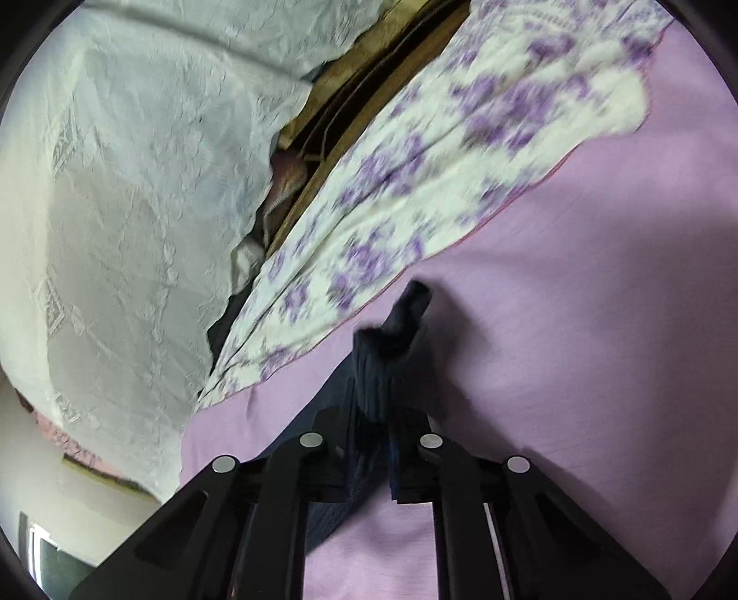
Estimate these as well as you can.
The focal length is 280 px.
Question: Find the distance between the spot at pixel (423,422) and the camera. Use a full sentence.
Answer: The scene depth at the spot at pixel (423,422) is 0.087 m.

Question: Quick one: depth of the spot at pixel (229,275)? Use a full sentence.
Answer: From the viewpoint of this photo, the spot at pixel (229,275) is 0.503 m away.

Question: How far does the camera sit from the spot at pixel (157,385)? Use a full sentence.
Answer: The spot at pixel (157,385) has a depth from the camera of 0.602 m.

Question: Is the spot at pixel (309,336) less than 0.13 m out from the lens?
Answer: no

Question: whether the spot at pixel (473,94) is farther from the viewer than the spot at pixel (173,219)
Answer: no

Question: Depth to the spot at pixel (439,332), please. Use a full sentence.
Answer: The range from the camera to the spot at pixel (439,332) is 0.113 m.

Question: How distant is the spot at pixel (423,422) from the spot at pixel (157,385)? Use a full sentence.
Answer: In the real scene, the spot at pixel (157,385) and the spot at pixel (423,422) are separated by 0.817 m, point to point.

